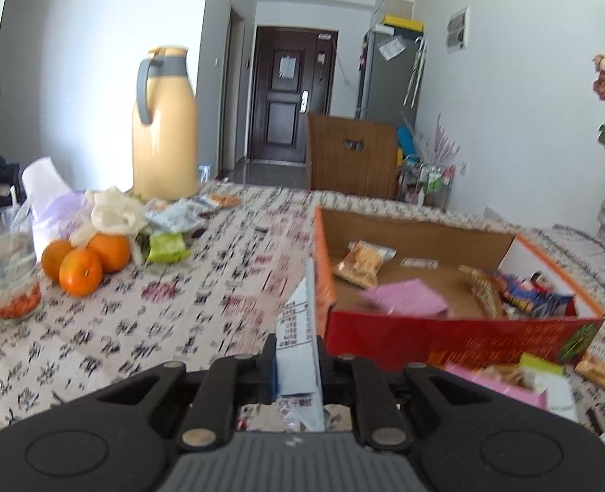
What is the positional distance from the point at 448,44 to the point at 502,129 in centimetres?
113.6

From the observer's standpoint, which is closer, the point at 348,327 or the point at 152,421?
the point at 152,421

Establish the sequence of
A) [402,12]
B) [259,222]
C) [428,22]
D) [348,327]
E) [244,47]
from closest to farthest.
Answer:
[348,327], [259,222], [428,22], [402,12], [244,47]

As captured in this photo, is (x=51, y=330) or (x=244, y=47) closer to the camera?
(x=51, y=330)

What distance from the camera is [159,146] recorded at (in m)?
0.54

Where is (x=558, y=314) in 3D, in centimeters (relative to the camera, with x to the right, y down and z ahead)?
(25.4, 6.4, 24.3)

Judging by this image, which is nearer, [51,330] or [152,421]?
[152,421]

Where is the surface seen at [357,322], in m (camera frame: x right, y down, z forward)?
(0.038, 0.053, 0.219)

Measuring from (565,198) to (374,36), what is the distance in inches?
94.35

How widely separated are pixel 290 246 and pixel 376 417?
398 mm

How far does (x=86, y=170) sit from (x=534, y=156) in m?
3.48

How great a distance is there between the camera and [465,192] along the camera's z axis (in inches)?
72.02

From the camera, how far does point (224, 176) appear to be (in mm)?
3605

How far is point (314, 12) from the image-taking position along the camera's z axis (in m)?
3.76

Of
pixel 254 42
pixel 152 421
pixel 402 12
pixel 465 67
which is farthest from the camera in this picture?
pixel 254 42

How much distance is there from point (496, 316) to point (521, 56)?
1.58 meters

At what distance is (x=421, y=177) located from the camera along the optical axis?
2.03 metres

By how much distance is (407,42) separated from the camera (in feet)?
8.27

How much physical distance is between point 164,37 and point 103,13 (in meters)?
0.77

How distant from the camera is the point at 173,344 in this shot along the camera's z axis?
0.843 ft

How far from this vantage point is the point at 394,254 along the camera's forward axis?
40.9cm

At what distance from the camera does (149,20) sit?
206.1cm

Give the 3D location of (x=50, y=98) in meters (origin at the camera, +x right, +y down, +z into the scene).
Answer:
(-2.500, -1.524, 2.274)
